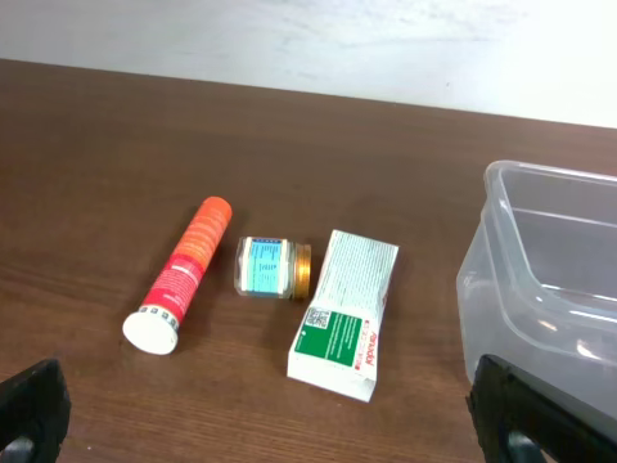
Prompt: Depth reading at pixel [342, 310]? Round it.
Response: ~10 inches

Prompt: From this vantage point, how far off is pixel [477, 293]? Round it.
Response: ~11 inches

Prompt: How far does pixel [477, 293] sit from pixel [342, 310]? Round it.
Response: ~4 inches

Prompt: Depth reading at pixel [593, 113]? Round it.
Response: ~23 inches

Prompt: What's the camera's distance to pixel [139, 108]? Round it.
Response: ~20 inches

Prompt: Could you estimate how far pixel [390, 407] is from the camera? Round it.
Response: ~10 inches

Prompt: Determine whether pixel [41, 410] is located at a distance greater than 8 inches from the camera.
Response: Nope

